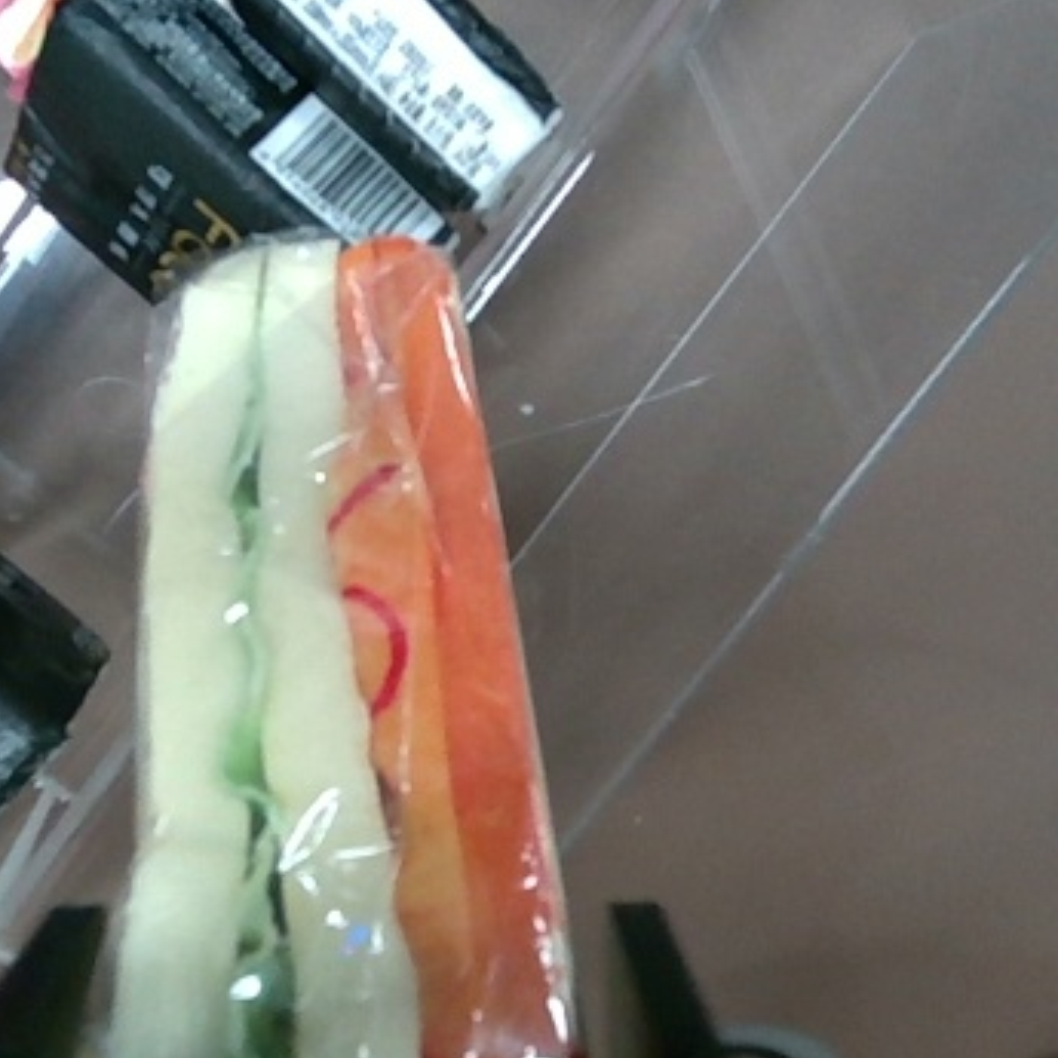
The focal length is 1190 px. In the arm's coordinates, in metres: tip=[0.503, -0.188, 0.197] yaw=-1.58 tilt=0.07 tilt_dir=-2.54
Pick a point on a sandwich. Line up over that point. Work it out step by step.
Sandwich: at (338, 811)
Where the gripper would land: (365, 940)
Gap right in the picture ≈ -0.002 m
Gap up in the picture ≈ 0.025 m
Picture right, in the arm's axes = (cos(yaw), sin(yaw)) = (cos(-1.58), sin(-1.58)) = (-0.009, -1.000)
Picture up, in the arm's axes = (-sin(yaw), cos(yaw)) = (1.000, -0.009)
Move = gap right · picture right + gap up · picture up = -0.002 · (-0.009, -1.000) + 0.025 · (1.000, -0.009) = (0.025, 0.002) m
New position = tip + move = (0.503, -0.188) + (0.025, 0.002) = (0.528, -0.186) m
Length of the move = √(0.025² + 0.002²) = 0.025 m
Lined up to begin with (within 0.02 m)? 0.025 ≥ 0.02, so no
